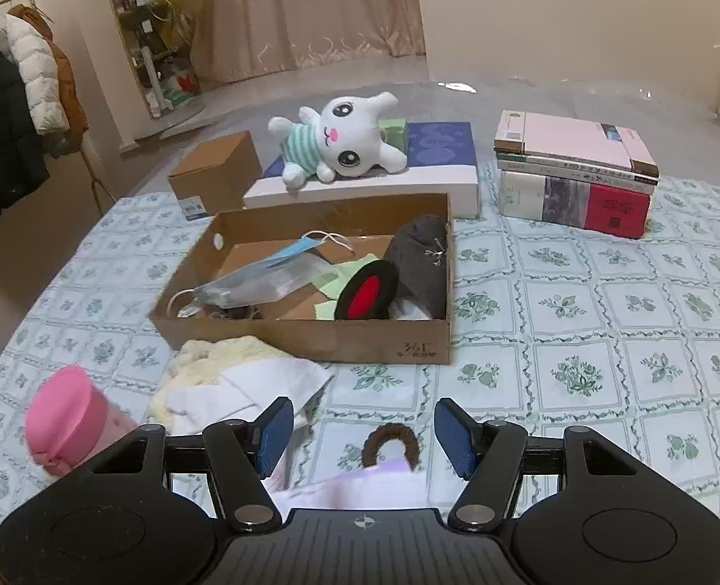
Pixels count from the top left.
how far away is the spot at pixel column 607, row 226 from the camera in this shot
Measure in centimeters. about 44.4 cm
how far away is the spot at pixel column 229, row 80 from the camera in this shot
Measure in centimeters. about 194.1 cm
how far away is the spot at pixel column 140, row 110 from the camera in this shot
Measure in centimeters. about 157.6 cm
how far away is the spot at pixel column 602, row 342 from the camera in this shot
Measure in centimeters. about 32.5 cm
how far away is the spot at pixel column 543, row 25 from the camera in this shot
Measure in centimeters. about 91.4 cm
